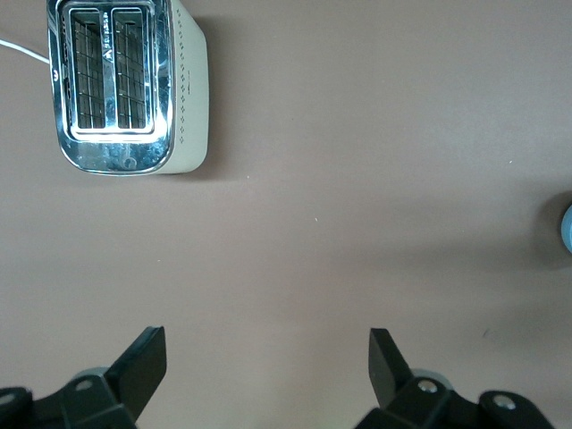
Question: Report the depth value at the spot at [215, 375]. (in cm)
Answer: approx. 64.5 cm

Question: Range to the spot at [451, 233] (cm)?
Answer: approx. 59.0 cm

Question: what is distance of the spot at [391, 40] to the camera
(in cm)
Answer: approx. 55.7 cm

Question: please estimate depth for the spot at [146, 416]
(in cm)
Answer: approx. 66.5 cm

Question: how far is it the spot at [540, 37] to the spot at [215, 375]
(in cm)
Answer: approx. 79.6 cm

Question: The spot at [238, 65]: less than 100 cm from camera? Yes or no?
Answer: yes

